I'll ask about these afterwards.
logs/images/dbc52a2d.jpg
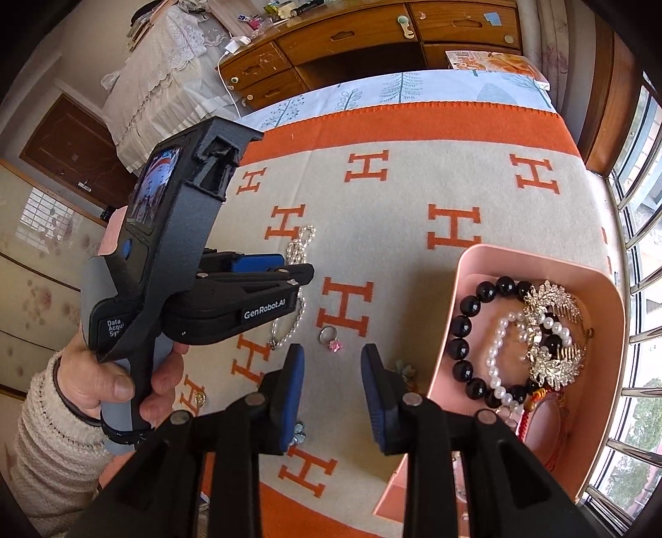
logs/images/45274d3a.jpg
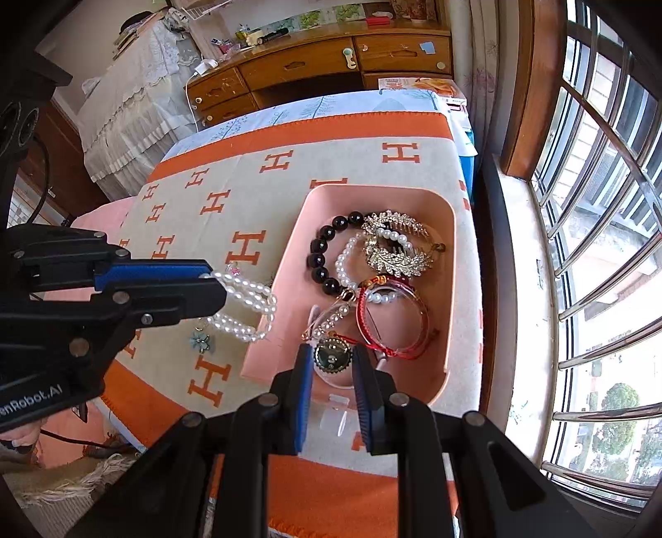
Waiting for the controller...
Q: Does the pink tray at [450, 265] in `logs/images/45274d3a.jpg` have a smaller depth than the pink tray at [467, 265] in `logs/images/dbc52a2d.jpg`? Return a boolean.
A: False
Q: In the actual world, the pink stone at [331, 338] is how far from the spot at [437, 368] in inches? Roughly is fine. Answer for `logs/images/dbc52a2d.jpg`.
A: 4 inches.
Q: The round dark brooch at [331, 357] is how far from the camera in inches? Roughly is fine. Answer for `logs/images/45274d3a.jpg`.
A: 5 inches.
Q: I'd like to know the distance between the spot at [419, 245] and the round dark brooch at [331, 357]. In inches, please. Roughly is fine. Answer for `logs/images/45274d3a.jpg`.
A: 5 inches.
